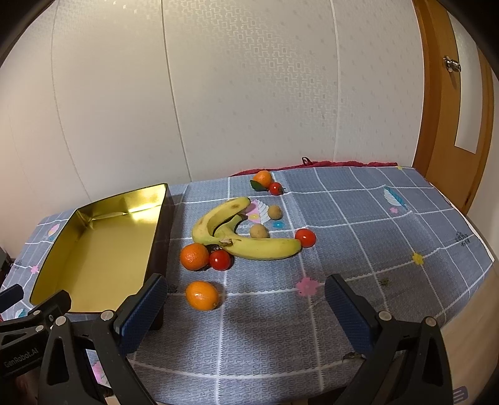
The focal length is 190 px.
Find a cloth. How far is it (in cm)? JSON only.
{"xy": [387, 231], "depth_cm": 27.7}
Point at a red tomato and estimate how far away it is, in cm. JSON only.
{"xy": [304, 235], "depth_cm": 26.8}
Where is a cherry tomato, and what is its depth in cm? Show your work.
Position in the image: (220, 260)
Edges: (209, 260), (231, 260)
Size in pixels = 231 - 209 = 22 px
Actual size ~ 3.0 cm
Depth = focal length * actual size / size in pixels = 190 * 3.0 / 22 = 25.9 cm
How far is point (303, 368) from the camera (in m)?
0.146
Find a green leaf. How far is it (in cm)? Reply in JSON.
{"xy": [255, 184], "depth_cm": 39.0}
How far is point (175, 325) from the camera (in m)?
0.195
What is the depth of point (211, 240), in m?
0.263
